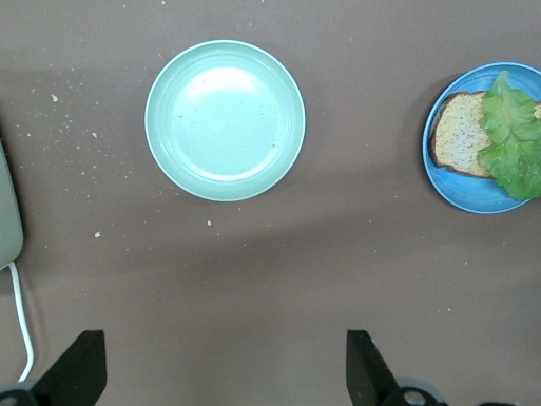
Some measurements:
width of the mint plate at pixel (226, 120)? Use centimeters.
It measures about 20.1 centimeters.
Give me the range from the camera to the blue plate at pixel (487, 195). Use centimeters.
The depth is 55.8 centimeters.
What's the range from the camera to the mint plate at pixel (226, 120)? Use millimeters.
Its depth is about 524 millimeters.
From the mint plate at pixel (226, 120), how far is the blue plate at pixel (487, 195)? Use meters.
About 0.371 meters apart.
